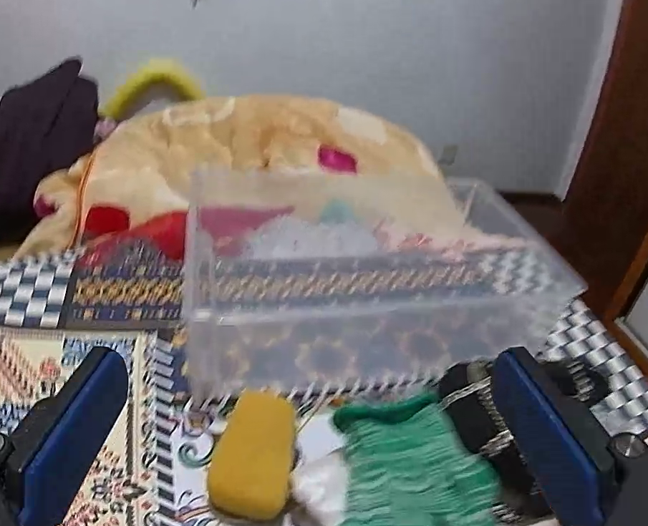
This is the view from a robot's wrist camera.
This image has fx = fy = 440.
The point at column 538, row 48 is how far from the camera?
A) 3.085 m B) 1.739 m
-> B
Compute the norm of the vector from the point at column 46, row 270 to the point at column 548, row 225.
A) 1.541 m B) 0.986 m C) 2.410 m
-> C
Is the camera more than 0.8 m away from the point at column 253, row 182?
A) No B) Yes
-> A
